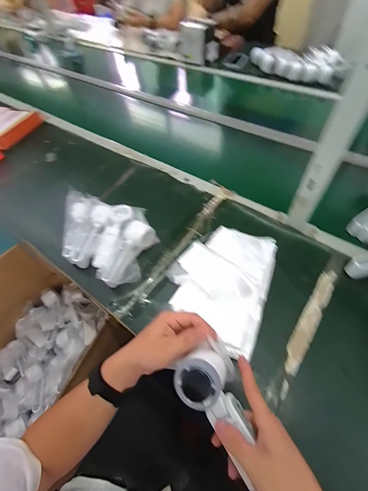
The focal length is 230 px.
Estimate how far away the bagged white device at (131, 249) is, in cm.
53.4
